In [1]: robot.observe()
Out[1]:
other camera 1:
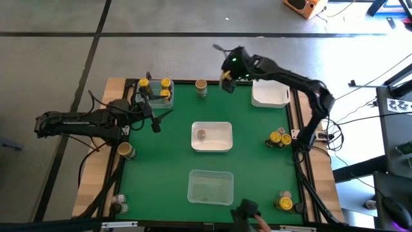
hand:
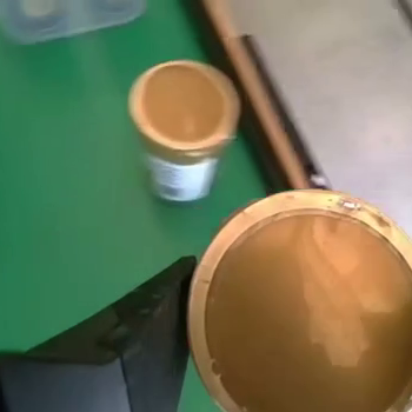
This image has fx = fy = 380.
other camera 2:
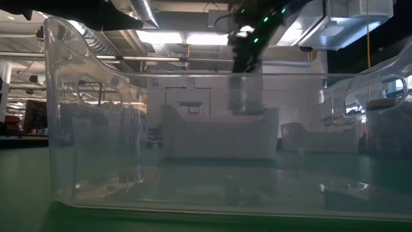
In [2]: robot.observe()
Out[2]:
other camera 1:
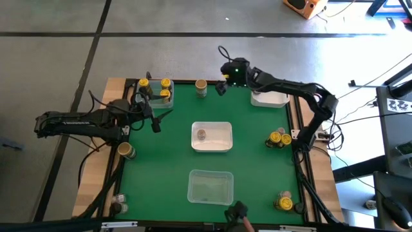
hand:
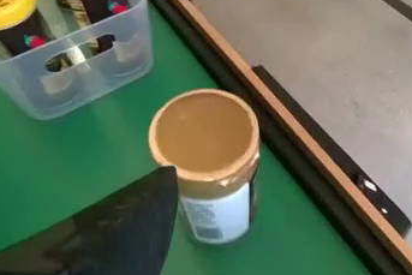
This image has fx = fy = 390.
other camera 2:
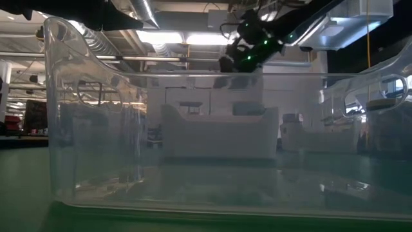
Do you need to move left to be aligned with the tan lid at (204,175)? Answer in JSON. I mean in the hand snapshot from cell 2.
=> {"result": true}
